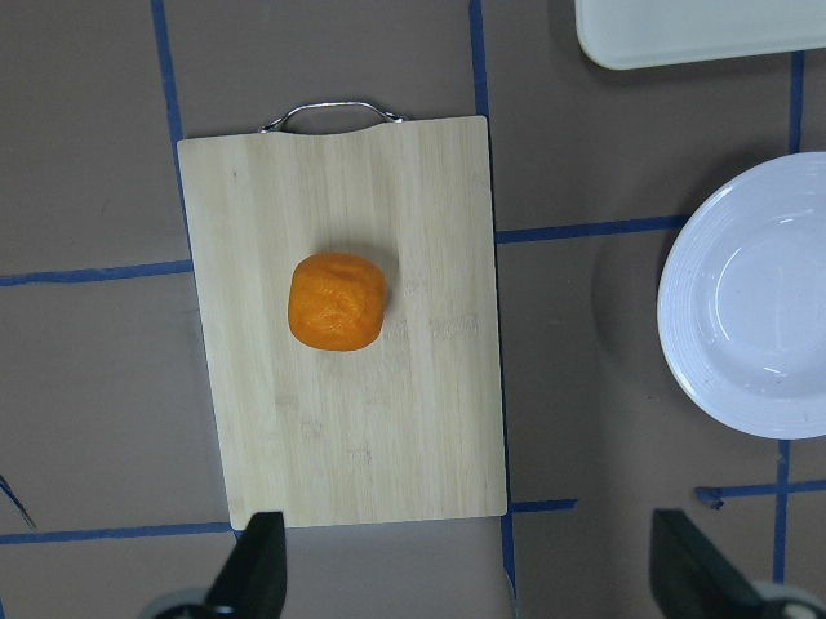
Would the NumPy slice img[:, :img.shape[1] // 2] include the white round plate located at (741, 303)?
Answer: No
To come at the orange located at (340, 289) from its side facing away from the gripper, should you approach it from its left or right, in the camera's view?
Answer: Left
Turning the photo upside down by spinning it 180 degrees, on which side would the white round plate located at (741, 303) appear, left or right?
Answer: Left
